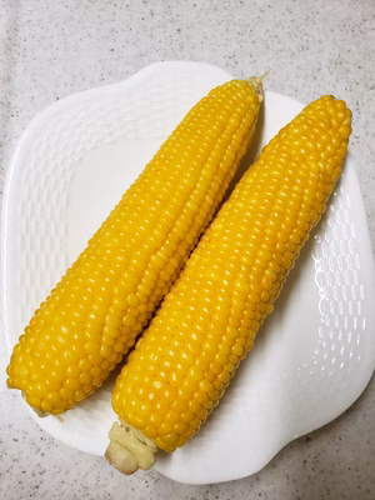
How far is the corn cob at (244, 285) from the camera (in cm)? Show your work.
Opposite edges: (344, 101), (118, 470)
Physical size ≈ 22.6 cm
Size in pixels = √((344 − 118)² + (470 − 101)²) = 433 px
Focal length ≈ 380 px
Distance from the camera = focal length × physical size / size in pixels = 380 × 22.6 / 433 = 19.8 cm
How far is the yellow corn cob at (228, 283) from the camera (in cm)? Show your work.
Opposite edges: (339, 99), (120, 470)
Physical size ≈ 22.5 cm
Size in pixels = √((339 − 120)² + (470 − 99)²) = 431 px
Distance from the camera = focal length × physical size / size in pixels = 380 × 22.5 / 431 = 19.8 cm
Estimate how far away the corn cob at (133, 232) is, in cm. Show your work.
Opposite edges: (262, 91), (25, 401)
Physical size ≈ 21.0 cm
Size in pixels = √((262 − 25)² + (401 − 91)²) = 390 px
Distance from the camera = focal length × physical size / size in pixels = 380 × 21.0 / 390 = 20.5 cm
